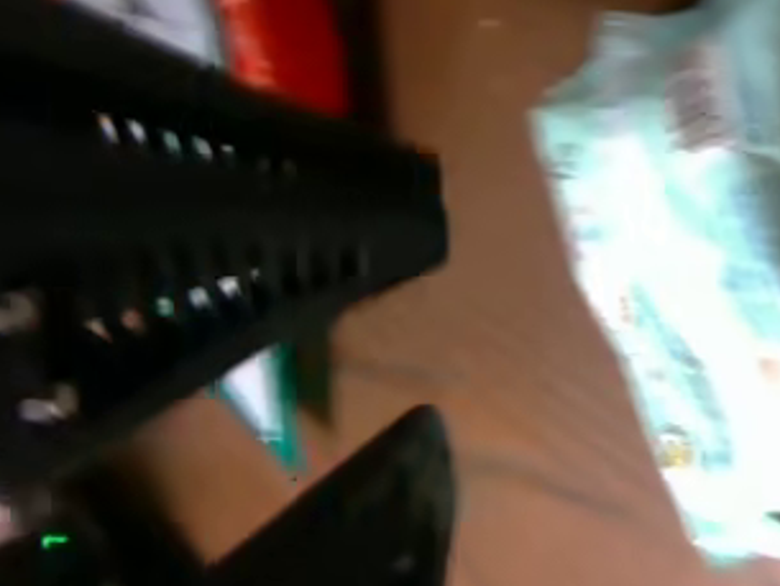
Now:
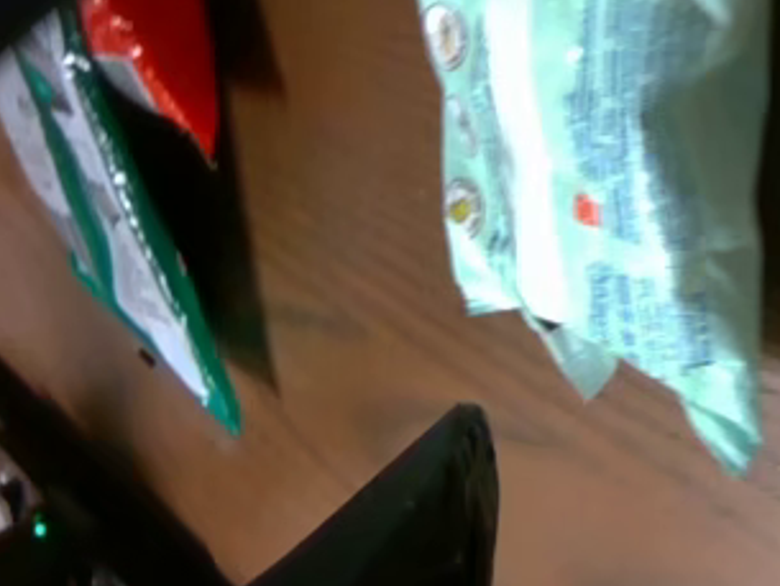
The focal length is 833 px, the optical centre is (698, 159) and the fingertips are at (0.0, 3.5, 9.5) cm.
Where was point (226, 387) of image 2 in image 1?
[290, 431]
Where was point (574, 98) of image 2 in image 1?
[730, 281]
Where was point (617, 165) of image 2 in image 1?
out of view
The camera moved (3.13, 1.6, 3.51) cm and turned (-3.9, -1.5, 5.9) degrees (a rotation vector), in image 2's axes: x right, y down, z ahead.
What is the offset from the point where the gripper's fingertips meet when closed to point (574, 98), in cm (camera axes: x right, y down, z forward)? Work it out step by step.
Match in image 1: (730, 281)
Lens distortion: small
Without the rotation = (730, 281) rotated by (3.9, 1.5, -5.9) degrees = (761, 219)
Shift in x = 761 − 574 = 187 px
Pixels from centre = 761 − 698 = 63 px
Depth = (focal length × move right − pixels from centre × move ahead) / shift = (833 × 3.13 − 63 × 3.51) / 187 = (2607.29 − 221.13) / 187 = 2386.16 / 187 = 12.8 cm
Right of the camera = (x − centre x) × depth / focal length = (574 − 698) × 12.8 / 833 = -1.9 cm
Down from the camera = (y − centre y) × depth / focal length = (98 − 159) × 12.8 / 833 = -0.9 cm
Offset = (right, down, depth) − fingertips = (-1.9, -0.9, 12.8) − (0.0, 3.5, 9.5) = (-1.9, -4.4, 3.3) cm
Is that point where the fingertips would close? no
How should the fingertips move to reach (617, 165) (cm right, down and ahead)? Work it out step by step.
Match in image 1: out of view, so can't triangulate
Depth ≈ 13.1 cm
Right of the camera = (x − centre x) × depth / focal length = (617 − 698) × 13.1 / 833 = -1.3 cm
Down from the camera = (y − centre y) × depth / focal length = (165 − 159) × 13.1 / 833 = 0.1 cm
Offset = (right, down, depth) − fingertips = (-1.3, 0.1, 13.1) − (0.0, 3.5, 9.5) = (-1.3, -3.4, 3.6) cm
Is that point where the fingertips would close? no
